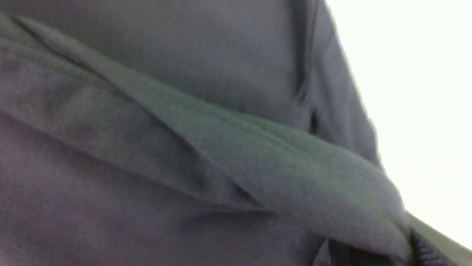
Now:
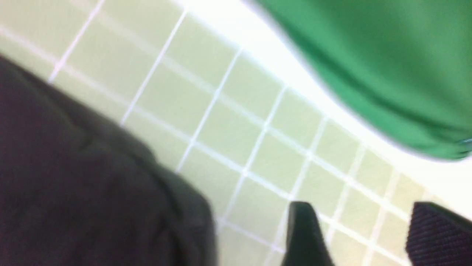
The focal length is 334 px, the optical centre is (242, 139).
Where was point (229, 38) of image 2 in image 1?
out of view
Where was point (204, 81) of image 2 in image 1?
out of view
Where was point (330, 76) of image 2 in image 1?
out of view
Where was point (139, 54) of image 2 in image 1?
out of view
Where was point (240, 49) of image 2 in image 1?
out of view
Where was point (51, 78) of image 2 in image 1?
out of view
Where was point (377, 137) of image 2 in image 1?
out of view
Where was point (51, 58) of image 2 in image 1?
out of view
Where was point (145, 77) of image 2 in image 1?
out of view
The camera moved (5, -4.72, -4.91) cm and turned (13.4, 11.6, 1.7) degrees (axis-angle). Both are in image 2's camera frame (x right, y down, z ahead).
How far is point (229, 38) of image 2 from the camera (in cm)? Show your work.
Same point in image 1: out of view, so can't triangulate
Depth ≈ 25.0 cm
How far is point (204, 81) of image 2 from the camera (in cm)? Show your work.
Same point in image 1: out of view, so can't triangulate
Depth ≈ 24.0 cm
